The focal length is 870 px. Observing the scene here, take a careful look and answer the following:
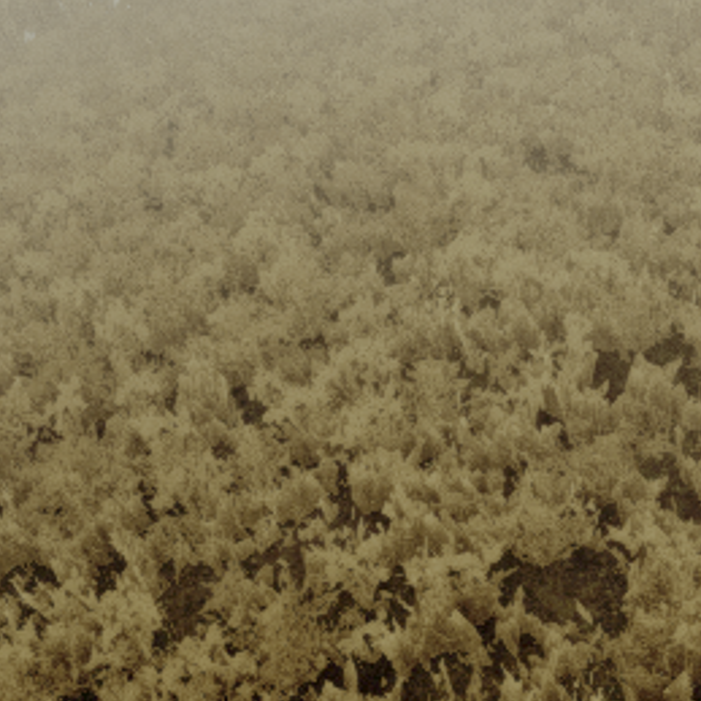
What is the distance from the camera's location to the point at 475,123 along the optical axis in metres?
9.54

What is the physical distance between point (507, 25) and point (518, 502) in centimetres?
819

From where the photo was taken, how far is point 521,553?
5.30 m

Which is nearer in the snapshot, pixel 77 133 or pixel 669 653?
pixel 669 653

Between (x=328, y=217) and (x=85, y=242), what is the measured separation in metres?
2.55

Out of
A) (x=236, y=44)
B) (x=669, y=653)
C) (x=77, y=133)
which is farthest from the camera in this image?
(x=236, y=44)

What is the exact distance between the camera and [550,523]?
198 inches

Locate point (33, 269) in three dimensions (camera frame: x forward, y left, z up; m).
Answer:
(8.83, 3.36, 0.88)

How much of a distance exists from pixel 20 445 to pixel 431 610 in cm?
348

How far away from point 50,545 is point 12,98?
10.2 m

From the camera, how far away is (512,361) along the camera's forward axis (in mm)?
6152

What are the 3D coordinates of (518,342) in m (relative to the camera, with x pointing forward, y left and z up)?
(6.79, -1.25, 0.09)

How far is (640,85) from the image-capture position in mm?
8932

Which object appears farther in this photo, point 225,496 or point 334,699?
point 225,496

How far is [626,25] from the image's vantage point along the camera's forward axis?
35.1 ft

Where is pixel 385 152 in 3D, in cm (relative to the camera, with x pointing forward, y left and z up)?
(951, -35, 221)

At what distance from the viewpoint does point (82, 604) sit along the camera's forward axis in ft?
18.3

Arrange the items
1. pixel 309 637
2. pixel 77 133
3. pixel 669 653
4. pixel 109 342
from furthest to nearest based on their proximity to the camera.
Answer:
pixel 77 133
pixel 109 342
pixel 309 637
pixel 669 653

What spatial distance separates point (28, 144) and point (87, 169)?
2.32m

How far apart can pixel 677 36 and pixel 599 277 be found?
484cm

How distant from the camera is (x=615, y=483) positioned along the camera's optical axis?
5477 mm

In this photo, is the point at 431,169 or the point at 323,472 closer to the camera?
the point at 323,472

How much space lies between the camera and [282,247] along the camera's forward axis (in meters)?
8.03
